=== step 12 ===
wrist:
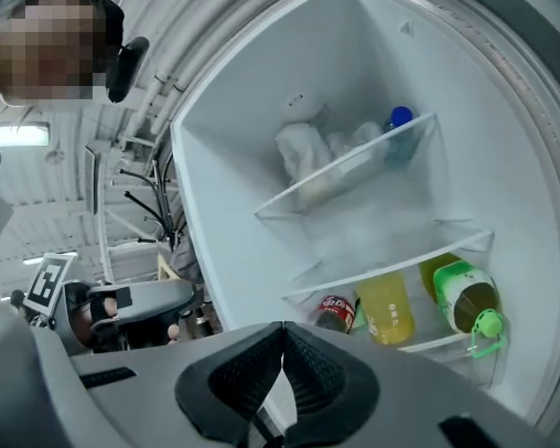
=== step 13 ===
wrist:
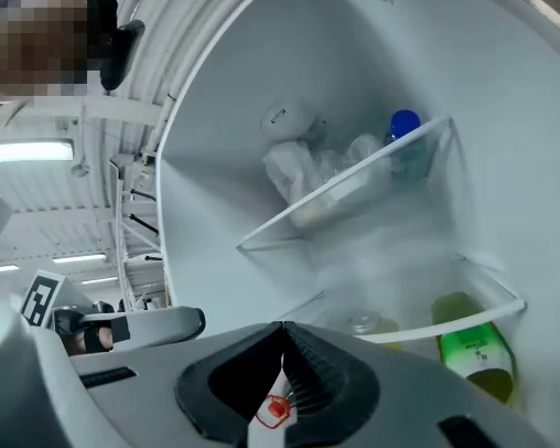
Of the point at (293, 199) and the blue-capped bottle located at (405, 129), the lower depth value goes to the blue-capped bottle located at (405, 129).
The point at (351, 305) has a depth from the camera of 17.5 inches.
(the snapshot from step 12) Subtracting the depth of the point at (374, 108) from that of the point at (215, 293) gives -6.4 inches.
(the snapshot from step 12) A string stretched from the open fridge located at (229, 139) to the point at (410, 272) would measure 25.3 inches.
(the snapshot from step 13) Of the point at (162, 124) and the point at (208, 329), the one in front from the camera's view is the point at (208, 329).
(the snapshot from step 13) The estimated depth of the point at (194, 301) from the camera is 10.0 inches.
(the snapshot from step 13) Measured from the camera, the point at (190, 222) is 12.2 inches away.
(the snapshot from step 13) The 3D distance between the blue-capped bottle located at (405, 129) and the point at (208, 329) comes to 17.1 inches.
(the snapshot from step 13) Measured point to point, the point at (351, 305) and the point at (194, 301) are 16.8 inches apart.
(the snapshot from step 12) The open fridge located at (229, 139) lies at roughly 16.0 inches from the camera.
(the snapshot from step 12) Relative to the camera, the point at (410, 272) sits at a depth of 16.2 inches.
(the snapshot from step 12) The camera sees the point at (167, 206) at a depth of 25.3 inches.
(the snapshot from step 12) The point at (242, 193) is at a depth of 15.4 inches.
